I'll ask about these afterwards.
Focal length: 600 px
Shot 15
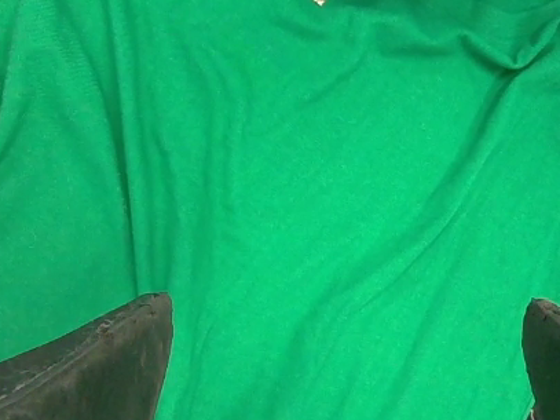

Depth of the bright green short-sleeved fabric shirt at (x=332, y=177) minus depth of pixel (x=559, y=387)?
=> The bright green short-sleeved fabric shirt at (x=332, y=177) is farther by 0.229 m.
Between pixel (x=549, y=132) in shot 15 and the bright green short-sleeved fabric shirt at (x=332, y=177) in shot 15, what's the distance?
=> approx 0.153 m
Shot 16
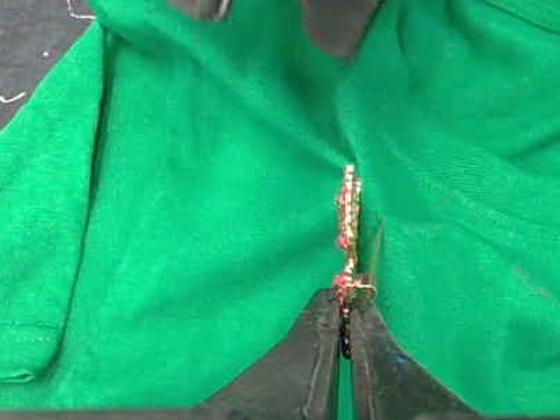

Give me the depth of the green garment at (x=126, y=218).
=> Depth: 0.217 m.
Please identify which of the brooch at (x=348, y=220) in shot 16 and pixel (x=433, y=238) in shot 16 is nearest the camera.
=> Pretty sure it's the brooch at (x=348, y=220) in shot 16.
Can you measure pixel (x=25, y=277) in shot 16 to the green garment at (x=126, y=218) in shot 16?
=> They're about 0.040 m apart.
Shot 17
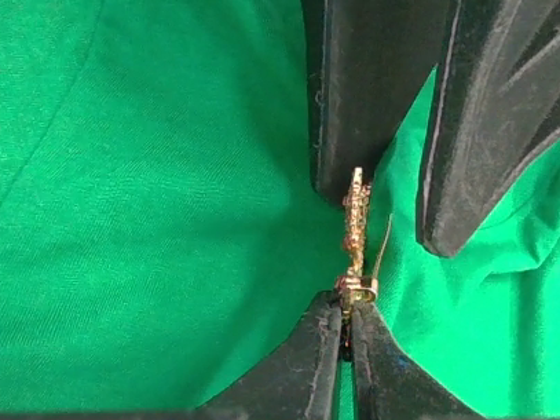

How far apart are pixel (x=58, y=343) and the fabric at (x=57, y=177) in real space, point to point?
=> They're about 0.042 m apart.
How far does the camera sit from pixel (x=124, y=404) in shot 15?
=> Pixel (x=124, y=404) in shot 15 sits about 0.122 m away.
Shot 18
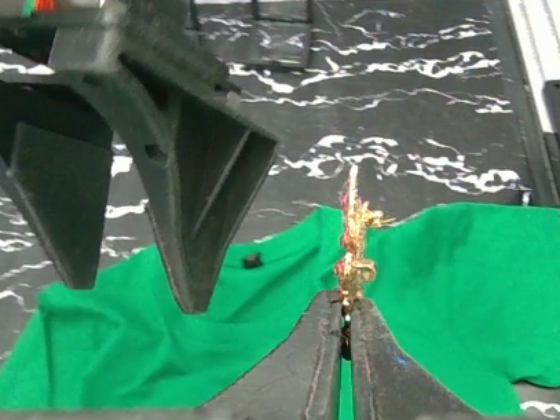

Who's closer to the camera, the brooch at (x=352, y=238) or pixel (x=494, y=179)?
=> The nearer one is the brooch at (x=352, y=238).
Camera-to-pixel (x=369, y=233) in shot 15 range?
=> It's 0.348 m away.
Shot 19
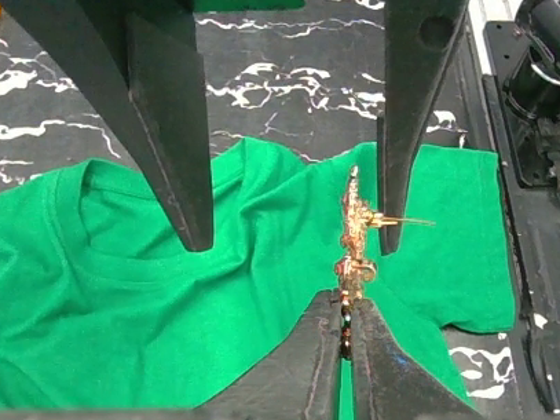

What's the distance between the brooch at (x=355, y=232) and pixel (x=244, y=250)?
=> Estimated: 0.322 m.
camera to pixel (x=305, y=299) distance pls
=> Looks like 0.464 m.
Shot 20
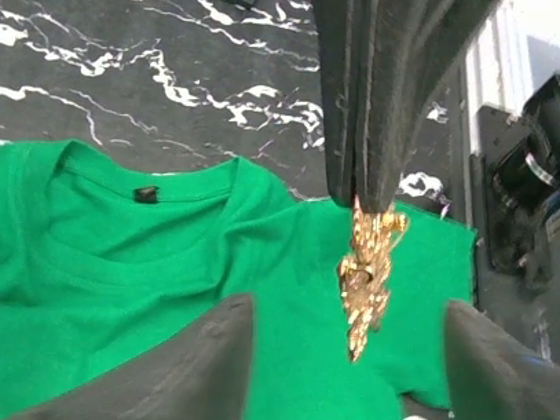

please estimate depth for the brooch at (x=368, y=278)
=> Approximately 0.140 m.
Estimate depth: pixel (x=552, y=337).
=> The depth is 0.515 m.
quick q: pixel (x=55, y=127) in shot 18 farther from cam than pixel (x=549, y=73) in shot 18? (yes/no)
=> no
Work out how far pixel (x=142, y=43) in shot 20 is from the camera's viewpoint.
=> Looks like 0.545 m.
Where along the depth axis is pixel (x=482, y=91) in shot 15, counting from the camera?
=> About 0.364 m from the camera.
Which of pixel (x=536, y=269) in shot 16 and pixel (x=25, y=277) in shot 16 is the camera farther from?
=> The more distant is pixel (x=25, y=277) in shot 16.
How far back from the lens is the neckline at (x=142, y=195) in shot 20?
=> About 0.466 m from the camera.
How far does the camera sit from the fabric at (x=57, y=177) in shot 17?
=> 0.160 m or so.
